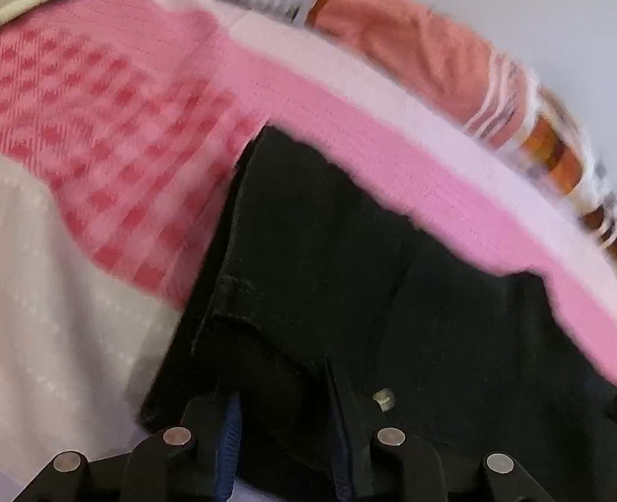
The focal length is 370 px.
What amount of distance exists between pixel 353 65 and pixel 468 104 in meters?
0.184

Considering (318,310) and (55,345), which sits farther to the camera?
(318,310)

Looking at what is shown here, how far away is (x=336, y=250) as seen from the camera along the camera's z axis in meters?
0.173

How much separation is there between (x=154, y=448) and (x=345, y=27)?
532 millimetres

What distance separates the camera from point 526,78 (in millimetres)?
484

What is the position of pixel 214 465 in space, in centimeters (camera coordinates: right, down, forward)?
(-1.9, 4.5, 6.6)

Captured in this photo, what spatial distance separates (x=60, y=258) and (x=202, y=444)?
11.3 cm

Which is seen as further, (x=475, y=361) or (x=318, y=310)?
(x=475, y=361)

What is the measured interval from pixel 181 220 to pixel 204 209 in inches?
0.62

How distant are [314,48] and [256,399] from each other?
0.432m

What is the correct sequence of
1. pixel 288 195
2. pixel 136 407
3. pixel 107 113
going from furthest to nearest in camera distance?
pixel 107 113
pixel 288 195
pixel 136 407

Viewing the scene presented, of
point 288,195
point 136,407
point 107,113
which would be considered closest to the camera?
point 136,407

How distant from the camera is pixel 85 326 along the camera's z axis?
134 mm

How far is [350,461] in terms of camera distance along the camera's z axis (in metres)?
0.069

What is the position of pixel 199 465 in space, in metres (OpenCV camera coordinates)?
(-0.023, 0.045, 0.065)

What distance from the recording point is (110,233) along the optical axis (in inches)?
6.72

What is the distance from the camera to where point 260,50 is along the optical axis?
1.169 ft

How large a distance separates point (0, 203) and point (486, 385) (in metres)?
0.307

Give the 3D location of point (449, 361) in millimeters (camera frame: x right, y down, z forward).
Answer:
(88, 67, 206)

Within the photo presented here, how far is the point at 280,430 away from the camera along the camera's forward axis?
0.120m

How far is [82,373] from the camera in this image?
0.117 metres

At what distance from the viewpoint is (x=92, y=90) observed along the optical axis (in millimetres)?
215

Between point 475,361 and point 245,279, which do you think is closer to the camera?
point 245,279
